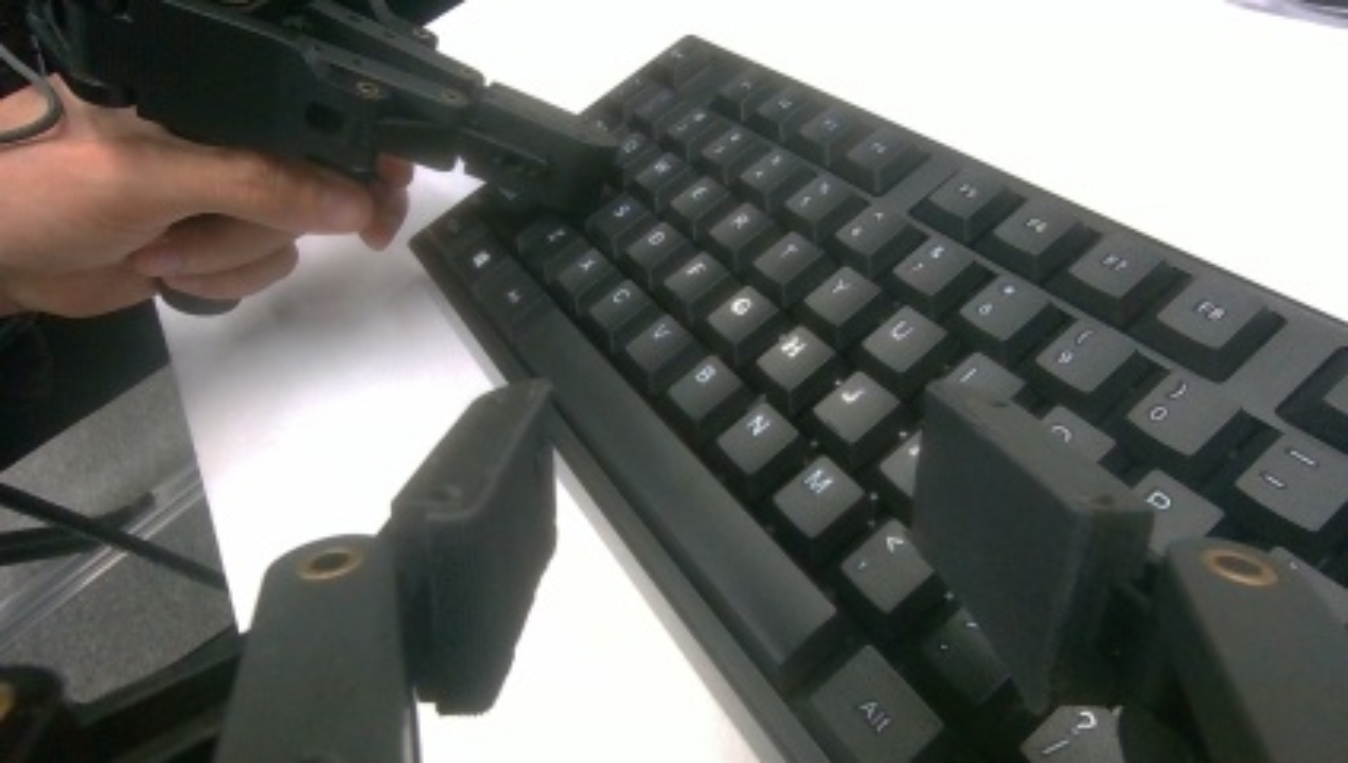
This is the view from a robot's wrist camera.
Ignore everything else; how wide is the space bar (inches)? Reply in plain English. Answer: Something like 0.6 in.
